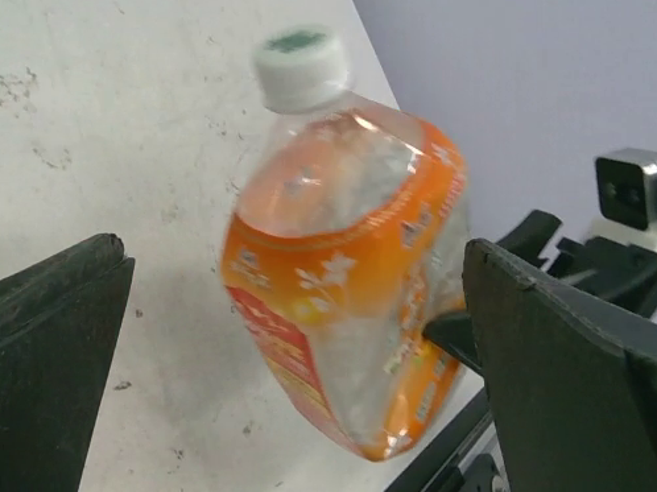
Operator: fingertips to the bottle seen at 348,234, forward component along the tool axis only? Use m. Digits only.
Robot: 0.023
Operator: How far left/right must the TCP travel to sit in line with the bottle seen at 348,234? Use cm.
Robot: 1.7 right
